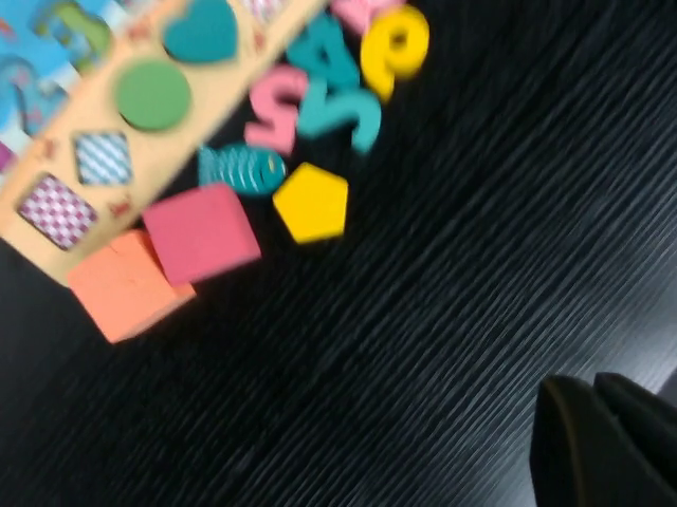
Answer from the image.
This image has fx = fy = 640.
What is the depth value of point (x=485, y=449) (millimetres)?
297

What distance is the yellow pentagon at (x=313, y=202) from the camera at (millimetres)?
299

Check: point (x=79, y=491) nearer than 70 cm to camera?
yes

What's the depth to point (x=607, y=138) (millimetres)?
302

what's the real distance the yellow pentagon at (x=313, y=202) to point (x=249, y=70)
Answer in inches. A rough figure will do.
3

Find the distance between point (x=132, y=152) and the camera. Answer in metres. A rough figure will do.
0.31

